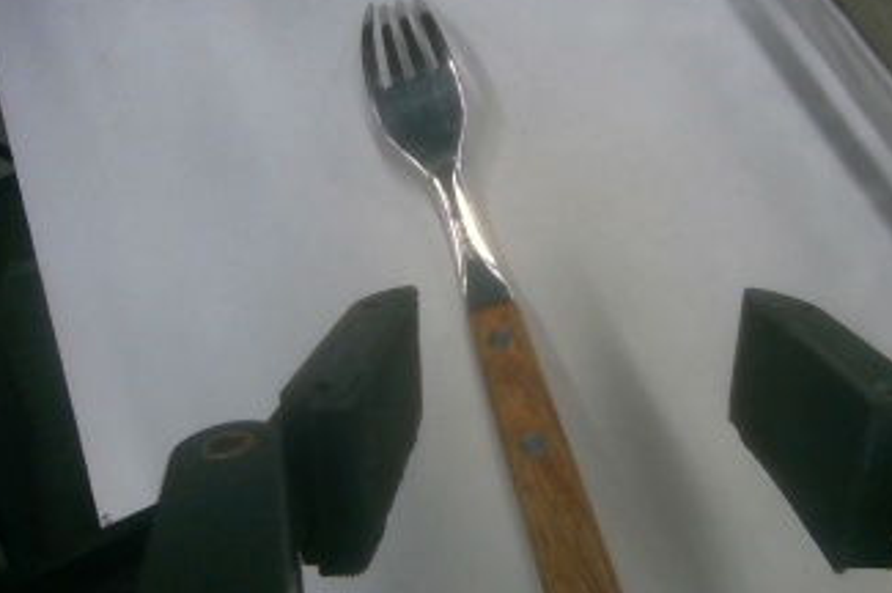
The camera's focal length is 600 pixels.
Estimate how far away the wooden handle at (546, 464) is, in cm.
13.1
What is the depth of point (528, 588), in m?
0.141
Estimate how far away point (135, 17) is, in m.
0.190
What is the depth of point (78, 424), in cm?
15.9
